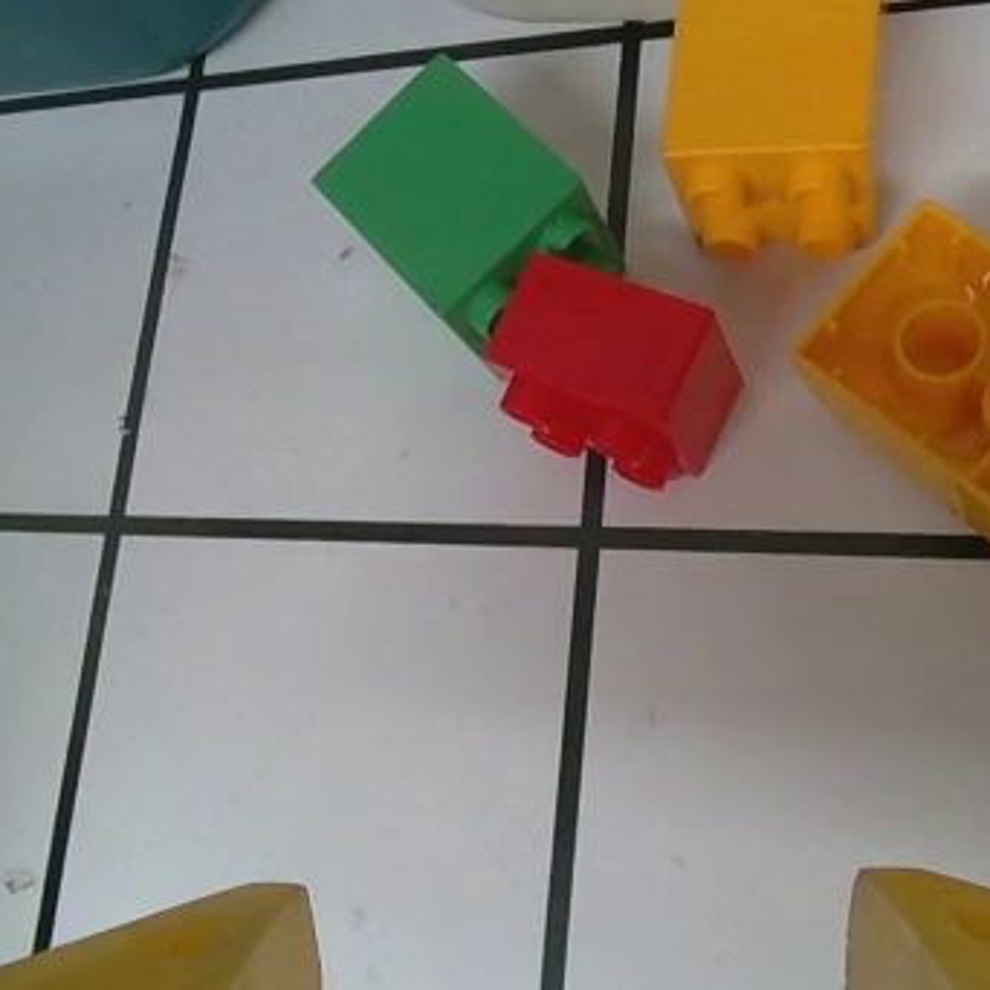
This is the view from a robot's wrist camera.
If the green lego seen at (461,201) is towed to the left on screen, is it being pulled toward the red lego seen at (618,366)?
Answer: No.
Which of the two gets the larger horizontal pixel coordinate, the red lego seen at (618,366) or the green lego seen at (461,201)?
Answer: The red lego.
